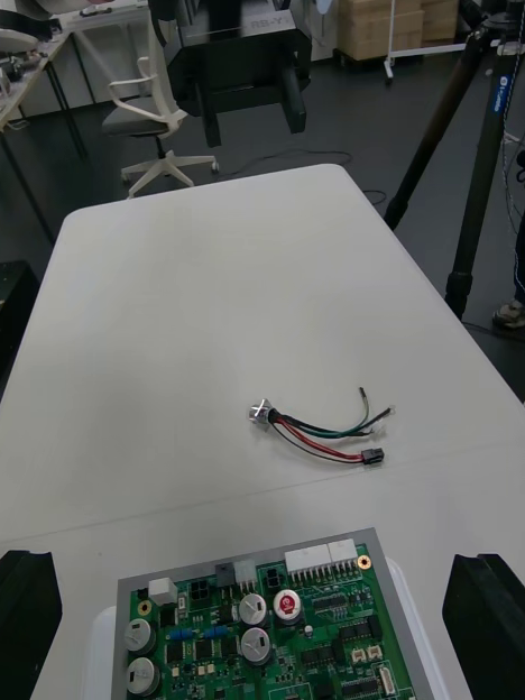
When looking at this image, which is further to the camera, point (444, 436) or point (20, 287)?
point (20, 287)

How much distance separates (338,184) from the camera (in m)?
1.072

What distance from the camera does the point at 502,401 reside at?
562 millimetres

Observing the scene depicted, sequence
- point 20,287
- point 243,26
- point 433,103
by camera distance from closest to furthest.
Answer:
point 243,26 → point 20,287 → point 433,103

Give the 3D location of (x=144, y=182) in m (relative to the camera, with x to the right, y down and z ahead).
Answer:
(-0.746, -1.058, 2.768)

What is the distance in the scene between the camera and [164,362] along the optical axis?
688 millimetres

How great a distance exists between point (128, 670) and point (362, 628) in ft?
0.484

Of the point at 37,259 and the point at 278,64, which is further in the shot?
the point at 37,259

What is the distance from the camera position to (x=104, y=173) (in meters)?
3.161

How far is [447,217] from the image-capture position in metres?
2.323

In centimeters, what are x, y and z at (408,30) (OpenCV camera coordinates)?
(137.3, -299.8, 413.1)

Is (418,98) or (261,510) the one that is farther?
(418,98)

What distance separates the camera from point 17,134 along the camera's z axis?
13.574ft

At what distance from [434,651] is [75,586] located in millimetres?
356

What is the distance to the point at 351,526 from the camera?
0.470 metres

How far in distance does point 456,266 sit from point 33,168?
351.4 centimetres

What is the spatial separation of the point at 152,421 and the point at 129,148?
344.1 cm

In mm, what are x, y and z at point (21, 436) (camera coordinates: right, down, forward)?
(-340, 123, 613)

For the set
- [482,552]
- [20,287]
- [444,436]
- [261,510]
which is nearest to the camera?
[482,552]

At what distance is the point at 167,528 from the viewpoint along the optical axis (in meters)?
0.491

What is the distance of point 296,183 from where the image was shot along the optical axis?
1.106 m

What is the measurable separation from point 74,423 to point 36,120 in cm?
492.2

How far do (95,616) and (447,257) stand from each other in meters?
2.060
